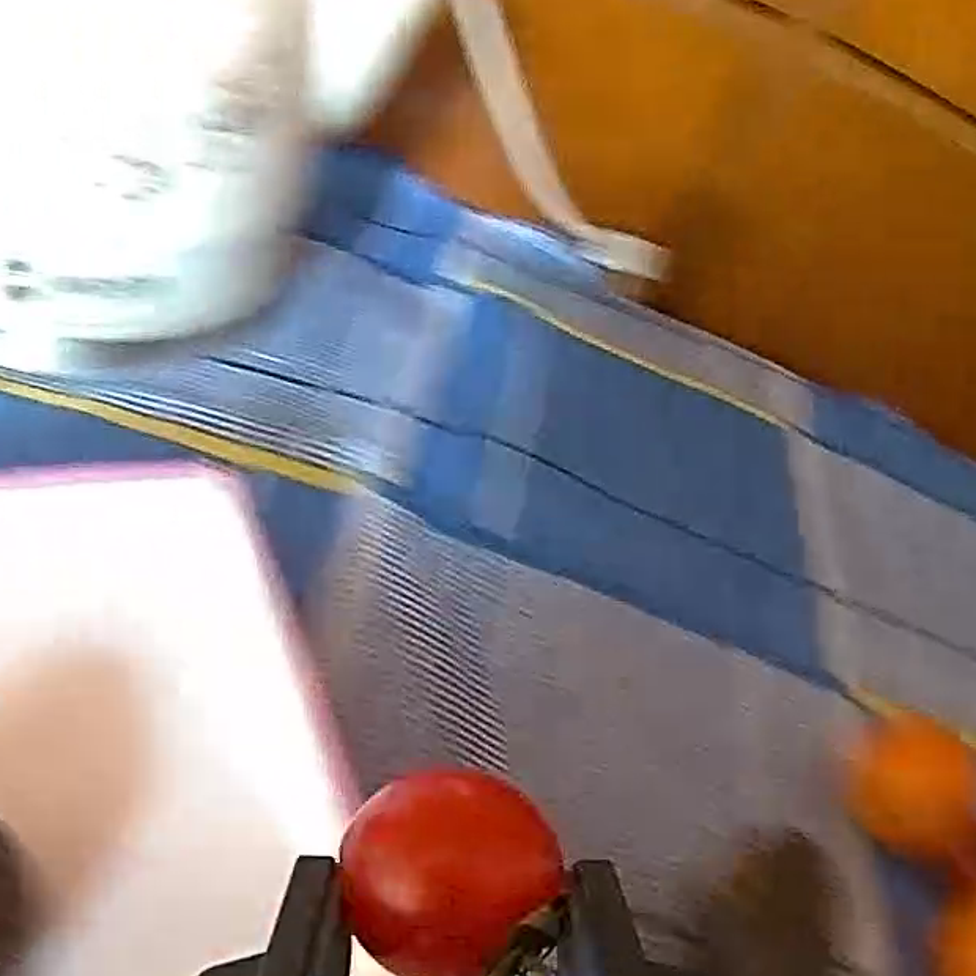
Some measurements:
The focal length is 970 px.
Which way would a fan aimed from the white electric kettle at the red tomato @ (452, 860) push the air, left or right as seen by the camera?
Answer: Right
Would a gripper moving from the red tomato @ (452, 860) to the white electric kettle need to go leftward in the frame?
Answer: Yes
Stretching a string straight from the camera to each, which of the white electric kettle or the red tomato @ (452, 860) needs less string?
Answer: The red tomato
